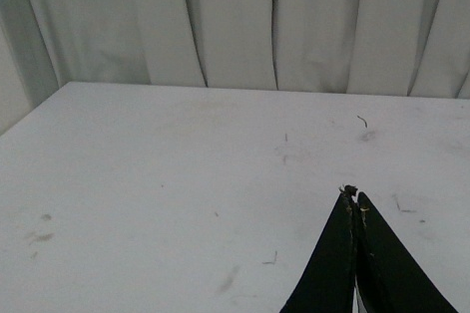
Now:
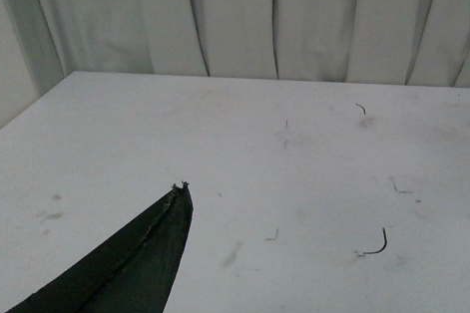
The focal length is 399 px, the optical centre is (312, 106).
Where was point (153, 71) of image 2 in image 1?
[149, 81]
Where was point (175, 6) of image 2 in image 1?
[172, 16]
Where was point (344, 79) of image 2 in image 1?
[345, 90]
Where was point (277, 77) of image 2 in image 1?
[277, 88]
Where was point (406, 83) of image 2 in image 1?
[409, 94]
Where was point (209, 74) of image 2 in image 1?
[206, 85]
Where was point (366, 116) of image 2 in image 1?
[368, 129]
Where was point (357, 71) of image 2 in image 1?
[359, 82]
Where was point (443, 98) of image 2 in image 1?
[446, 110]
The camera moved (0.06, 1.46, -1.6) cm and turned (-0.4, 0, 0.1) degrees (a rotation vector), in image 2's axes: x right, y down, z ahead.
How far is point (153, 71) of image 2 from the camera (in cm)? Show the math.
Match in image 1: (149, 81)
Lens distortion: small
With the camera's turn undone = (149, 81) rotated by (0.4, 0, -0.1) degrees = (149, 78)
Disparity in y = 78 - 71 = 7 px, too small to triangulate
Depth by eye ≈ 70.3 cm
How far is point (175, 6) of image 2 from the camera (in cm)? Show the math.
Match in image 1: (172, 16)
Lens distortion: small
With the camera's turn undone = (172, 16) rotated by (0.4, 0, -0.1) degrees = (172, 13)
Disparity in y = 13 - 6 = 7 px, too small to triangulate
Depth by eye ≈ 60.8 cm
